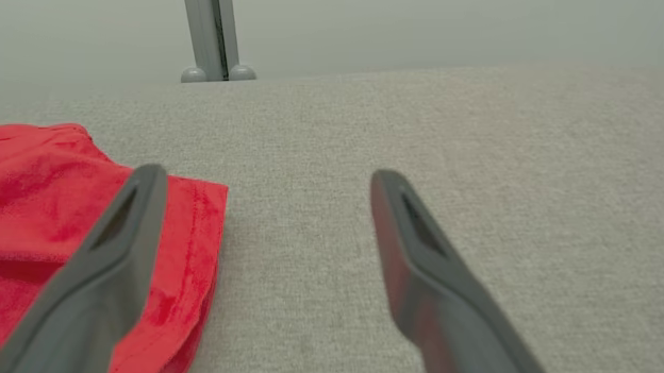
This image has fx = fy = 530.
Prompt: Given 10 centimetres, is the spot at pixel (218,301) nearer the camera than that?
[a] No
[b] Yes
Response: [a] No

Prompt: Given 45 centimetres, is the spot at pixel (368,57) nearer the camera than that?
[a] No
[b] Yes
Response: [a] No

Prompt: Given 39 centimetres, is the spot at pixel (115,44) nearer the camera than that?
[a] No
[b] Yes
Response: [a] No

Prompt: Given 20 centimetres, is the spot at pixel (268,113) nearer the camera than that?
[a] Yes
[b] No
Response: [b] No

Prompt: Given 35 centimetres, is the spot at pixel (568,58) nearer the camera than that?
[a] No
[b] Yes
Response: [a] No

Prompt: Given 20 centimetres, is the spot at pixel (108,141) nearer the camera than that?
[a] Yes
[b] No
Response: [b] No

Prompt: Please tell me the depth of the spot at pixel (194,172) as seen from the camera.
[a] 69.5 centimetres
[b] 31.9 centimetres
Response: [b] 31.9 centimetres

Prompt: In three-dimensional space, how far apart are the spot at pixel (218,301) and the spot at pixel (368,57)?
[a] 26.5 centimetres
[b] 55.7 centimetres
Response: [b] 55.7 centimetres

